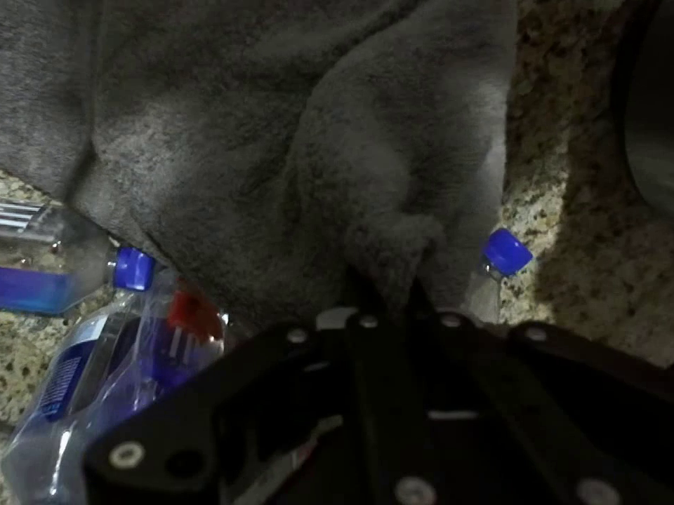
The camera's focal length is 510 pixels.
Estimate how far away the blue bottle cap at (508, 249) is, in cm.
35.0
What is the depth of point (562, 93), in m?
0.344
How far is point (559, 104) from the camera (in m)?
0.347
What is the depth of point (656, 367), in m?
0.109
